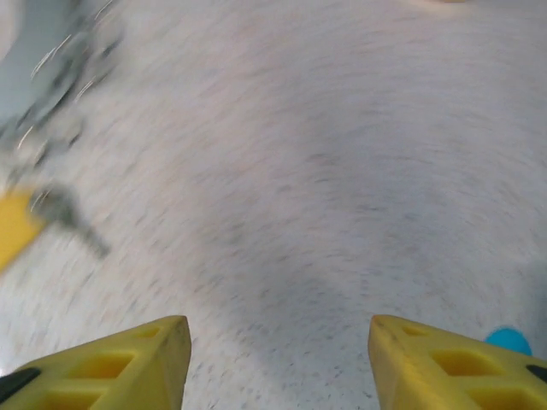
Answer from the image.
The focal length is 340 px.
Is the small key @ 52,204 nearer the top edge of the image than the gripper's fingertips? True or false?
True.
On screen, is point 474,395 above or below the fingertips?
In the picture, point 474,395 is below the fingertips.
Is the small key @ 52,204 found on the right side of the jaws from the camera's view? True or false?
False.
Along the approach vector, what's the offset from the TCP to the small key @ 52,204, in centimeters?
Around 7 cm forward.
